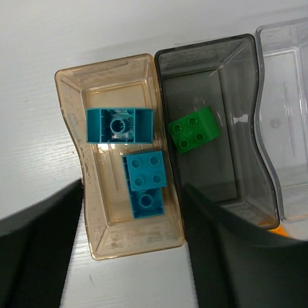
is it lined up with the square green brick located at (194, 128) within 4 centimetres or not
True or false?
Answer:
False.
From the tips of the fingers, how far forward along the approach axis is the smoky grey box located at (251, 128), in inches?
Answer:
3.3 inches more.
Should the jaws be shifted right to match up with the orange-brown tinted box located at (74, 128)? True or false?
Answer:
False.
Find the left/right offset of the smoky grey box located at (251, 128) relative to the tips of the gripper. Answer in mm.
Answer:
104 millimetres to the right or so.
